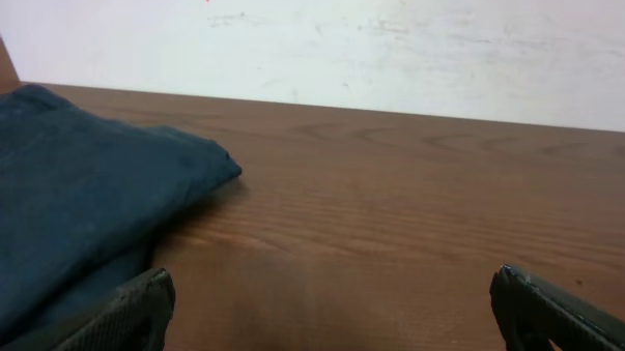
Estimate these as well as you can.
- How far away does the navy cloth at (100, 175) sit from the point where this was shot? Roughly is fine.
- 0.25 meters
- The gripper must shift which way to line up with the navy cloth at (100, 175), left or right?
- left
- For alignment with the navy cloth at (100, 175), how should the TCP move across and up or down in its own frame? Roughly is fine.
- left 0.18 meters, down 0.04 meters
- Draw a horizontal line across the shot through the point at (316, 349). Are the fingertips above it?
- yes
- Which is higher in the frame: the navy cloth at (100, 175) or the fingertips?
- the navy cloth at (100, 175)
